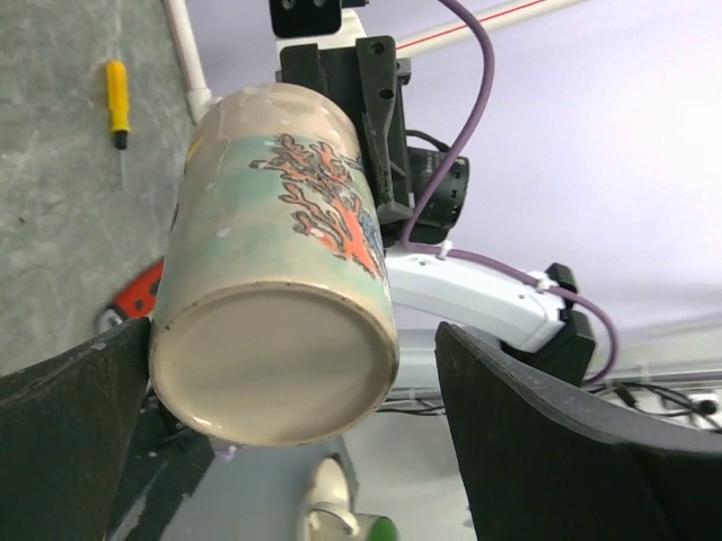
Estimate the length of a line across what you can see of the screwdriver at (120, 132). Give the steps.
Real size ≈ 13.7 cm
Opposite edges: (115, 60), (124, 187)
Size in the image = √((124 - 115)² + (187 - 60)²) = 127 px
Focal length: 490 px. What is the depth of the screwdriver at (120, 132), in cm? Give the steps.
Depth = focal length · real size / size in the image = 490 · 13.7 / 127 = 52.9 cm
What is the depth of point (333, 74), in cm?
27.3
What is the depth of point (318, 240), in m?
0.138
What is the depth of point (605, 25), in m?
0.595
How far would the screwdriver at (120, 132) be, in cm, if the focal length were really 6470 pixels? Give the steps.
Depth = focal length · real size / size in the image = 6470 · 13.7 / 127 = 697.9 cm
